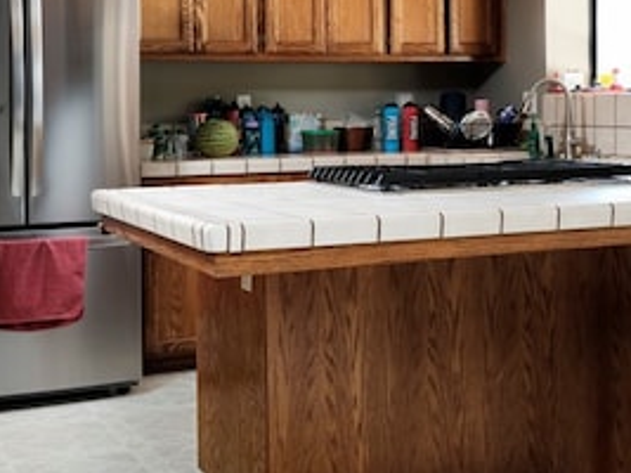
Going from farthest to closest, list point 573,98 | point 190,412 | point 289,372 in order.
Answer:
point 573,98, point 190,412, point 289,372

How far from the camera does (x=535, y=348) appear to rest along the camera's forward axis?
11.1ft

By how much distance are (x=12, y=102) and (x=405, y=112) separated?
2068 mm

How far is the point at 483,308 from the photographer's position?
329cm

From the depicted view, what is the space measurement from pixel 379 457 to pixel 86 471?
1.15 meters

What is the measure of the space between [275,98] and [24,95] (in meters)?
1.63

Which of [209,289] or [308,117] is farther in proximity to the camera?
[308,117]

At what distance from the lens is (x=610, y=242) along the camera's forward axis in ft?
9.62

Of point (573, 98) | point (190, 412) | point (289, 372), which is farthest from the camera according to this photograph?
point (573, 98)

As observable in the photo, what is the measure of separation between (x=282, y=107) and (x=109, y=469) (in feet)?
8.24

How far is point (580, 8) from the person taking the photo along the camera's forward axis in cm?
569

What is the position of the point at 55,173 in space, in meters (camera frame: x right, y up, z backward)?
(-1.00, 0.25, -4.80)

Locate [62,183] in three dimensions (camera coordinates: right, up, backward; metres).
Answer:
(-0.98, 0.21, -4.83)

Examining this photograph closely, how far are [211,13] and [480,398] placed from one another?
280 cm

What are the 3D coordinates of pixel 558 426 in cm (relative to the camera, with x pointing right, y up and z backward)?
(68, -53, -344)

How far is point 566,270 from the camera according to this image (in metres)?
3.39

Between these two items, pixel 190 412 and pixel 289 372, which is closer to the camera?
pixel 289 372

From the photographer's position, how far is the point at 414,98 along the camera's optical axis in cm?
633

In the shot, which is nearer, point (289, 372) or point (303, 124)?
point (289, 372)

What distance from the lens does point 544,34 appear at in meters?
5.68

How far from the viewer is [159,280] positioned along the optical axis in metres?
5.23

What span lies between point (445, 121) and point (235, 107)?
3.31ft

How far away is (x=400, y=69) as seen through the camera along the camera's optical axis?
20.6 ft
